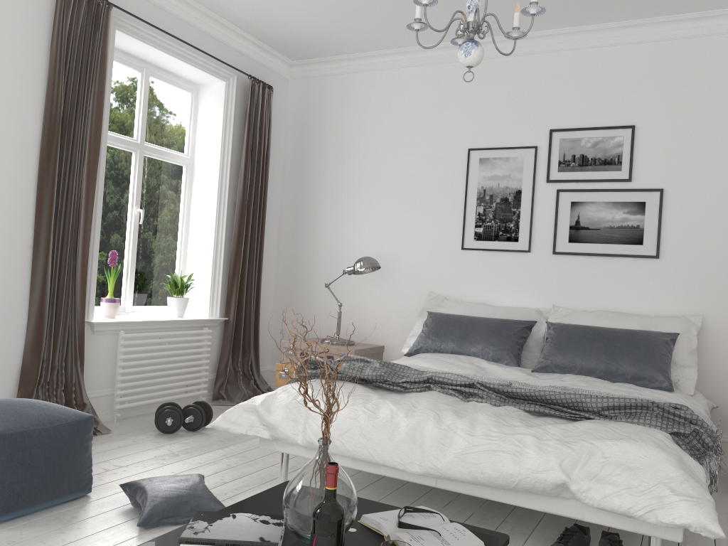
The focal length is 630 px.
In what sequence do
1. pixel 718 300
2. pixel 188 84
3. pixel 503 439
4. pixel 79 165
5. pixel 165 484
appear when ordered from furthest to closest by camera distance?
1. pixel 188 84
2. pixel 718 300
3. pixel 79 165
4. pixel 165 484
5. pixel 503 439

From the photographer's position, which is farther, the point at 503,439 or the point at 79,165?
the point at 79,165

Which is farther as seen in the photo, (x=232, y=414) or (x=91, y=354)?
(x=91, y=354)

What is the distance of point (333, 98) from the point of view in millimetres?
5660

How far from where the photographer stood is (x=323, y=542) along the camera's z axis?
4.75ft

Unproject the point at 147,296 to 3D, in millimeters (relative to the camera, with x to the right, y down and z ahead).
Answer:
(-1709, 188, 4977)

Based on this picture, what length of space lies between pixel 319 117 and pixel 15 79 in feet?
8.82

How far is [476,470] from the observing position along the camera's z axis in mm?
2480

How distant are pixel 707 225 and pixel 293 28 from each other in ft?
11.1

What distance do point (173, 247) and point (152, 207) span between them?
0.39m

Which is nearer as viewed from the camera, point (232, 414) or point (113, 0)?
point (232, 414)

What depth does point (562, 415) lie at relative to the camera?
280 cm

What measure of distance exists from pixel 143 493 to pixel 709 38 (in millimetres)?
4448

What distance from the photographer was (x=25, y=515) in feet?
8.47

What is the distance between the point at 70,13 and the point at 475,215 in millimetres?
3105

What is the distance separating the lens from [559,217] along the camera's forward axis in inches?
185

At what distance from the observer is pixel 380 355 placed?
5.04 meters

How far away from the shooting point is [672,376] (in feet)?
12.8

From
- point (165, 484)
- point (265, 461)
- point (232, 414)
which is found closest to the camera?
point (165, 484)

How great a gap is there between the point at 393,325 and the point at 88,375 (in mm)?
2369

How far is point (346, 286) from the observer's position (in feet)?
18.1

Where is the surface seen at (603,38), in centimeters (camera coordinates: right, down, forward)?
(174, -171, 460)

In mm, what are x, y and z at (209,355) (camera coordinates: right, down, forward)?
(-1217, 646, 4960)
